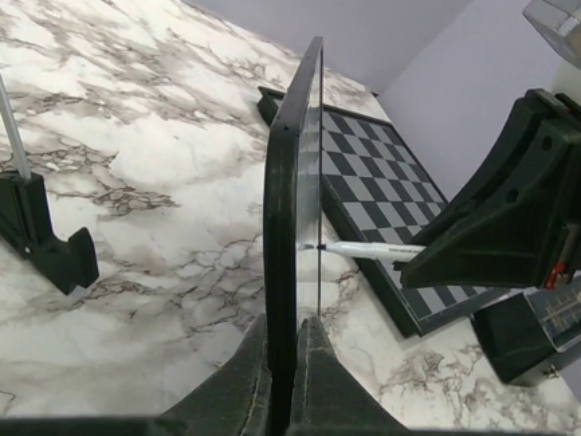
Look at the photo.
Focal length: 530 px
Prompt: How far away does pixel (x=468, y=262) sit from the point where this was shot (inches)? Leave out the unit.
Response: 12.1

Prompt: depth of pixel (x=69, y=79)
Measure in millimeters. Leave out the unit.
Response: 414

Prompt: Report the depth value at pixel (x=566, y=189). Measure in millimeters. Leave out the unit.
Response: 271

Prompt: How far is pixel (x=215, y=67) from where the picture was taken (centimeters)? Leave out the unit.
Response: 59.6

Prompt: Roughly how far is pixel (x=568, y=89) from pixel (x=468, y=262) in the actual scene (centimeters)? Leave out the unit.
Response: 10.9

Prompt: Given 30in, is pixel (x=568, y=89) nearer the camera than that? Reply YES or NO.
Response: YES

